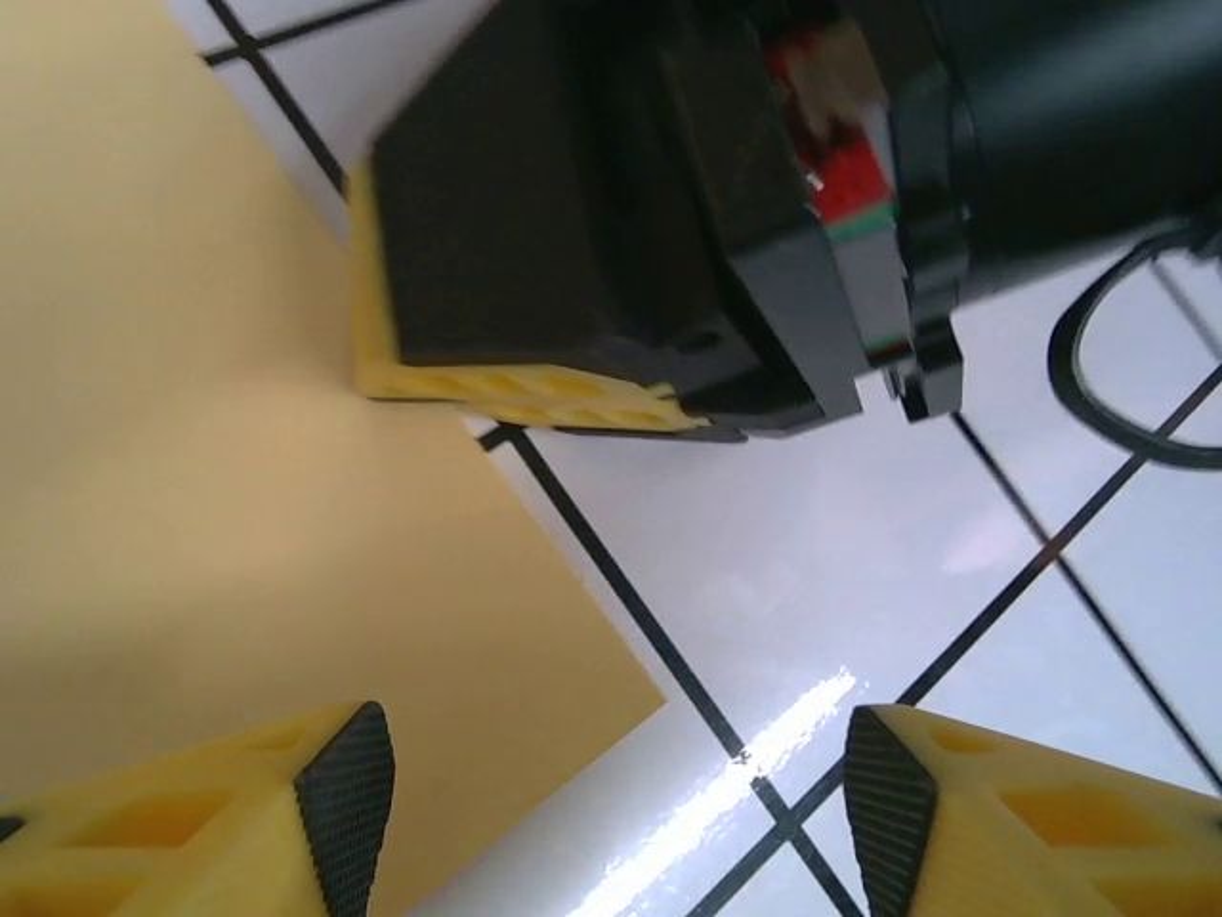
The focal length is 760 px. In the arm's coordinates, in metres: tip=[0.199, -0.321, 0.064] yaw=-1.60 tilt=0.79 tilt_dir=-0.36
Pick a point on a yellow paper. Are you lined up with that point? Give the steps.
Yellow paper: at (243, 545)
Going straight down, the gripper lands at: (525, 717)
Offset right in the picture ≈ -0.054 m
Offset up in the picture ≈ 0.030 m
Picture right, in the arm's axes = (cos(yaw), sin(yaw)) = (cos(-1.60), sin(-1.60)) = (-0.029, -1.000)
Picture up, in the arm's axes = (-sin(yaw), cos(yaw)) = (1.000, -0.029)
Move = offset right × picture right + offset up × picture up = -0.054 × (-0.029, -1.000) + 0.030 × (1.000, -0.029) = (0.032, 0.053) m
New position = tip + move = (0.199, -0.321) + (0.032, 0.053) = (0.231, -0.268) m
Length of the move = √(0.032² + 0.053²) = 0.062 m
Lined up (within 0.02 m)? 0.062 ≥ 0.02, so no
